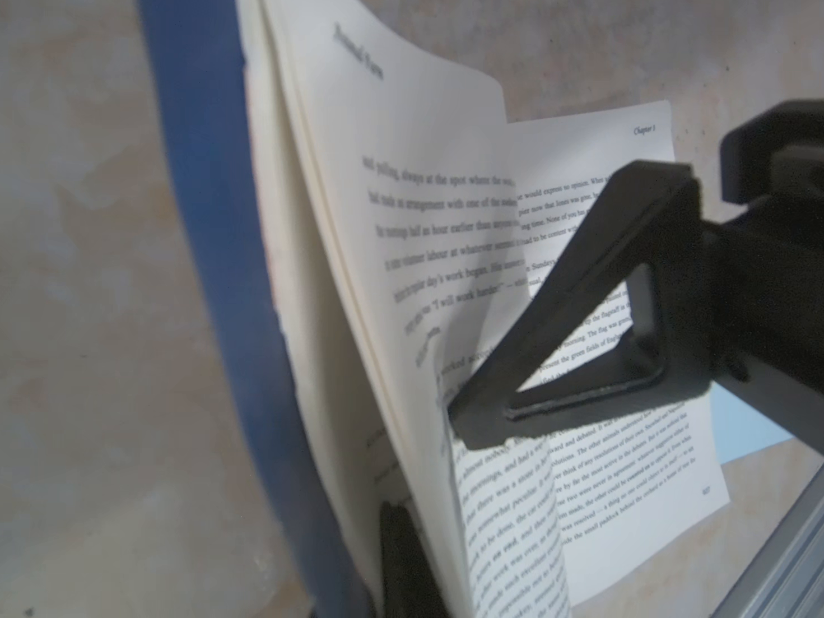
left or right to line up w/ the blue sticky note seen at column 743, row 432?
right

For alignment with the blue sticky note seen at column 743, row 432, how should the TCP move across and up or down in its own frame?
right 23.5 cm, then down 8.9 cm

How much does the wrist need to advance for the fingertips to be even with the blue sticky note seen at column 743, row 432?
10.4 cm

